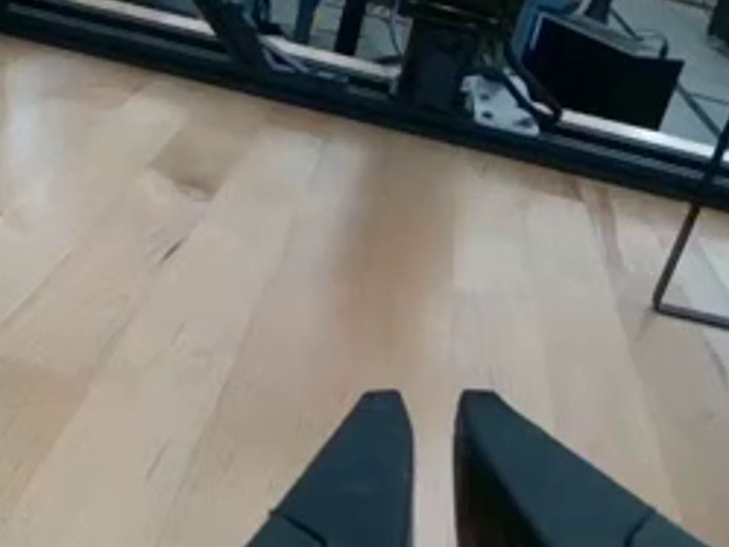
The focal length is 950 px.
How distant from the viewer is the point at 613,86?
2.93 metres

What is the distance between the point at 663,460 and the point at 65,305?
265 mm

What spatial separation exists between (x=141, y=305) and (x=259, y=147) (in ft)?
0.77

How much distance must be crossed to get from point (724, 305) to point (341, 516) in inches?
21.36

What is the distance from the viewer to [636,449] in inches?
16.11

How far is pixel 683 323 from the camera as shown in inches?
21.16

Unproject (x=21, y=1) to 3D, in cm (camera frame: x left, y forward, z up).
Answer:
(27.5, 74.7, 21.8)

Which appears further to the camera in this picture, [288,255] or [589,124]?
[589,124]

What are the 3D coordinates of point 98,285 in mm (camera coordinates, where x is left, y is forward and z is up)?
(122, 427, -5)

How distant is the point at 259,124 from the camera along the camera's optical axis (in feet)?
2.21

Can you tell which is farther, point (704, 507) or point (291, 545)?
point (704, 507)

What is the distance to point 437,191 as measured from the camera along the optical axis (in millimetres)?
633

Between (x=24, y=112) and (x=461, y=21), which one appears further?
(x=461, y=21)

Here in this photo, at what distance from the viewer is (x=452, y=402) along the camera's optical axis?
41.1cm

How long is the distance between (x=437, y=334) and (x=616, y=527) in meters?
0.39

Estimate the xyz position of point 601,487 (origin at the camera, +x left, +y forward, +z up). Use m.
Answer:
(-0.020, 0.079, -0.018)

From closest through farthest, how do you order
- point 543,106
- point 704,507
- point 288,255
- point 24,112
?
point 704,507, point 288,255, point 24,112, point 543,106

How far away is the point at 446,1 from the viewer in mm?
698

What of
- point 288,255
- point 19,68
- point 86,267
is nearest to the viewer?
point 86,267

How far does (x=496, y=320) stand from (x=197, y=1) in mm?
371

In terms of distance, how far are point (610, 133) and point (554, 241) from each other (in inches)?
8.63

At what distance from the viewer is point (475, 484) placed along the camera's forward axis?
89mm

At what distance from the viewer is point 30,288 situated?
41.1 cm
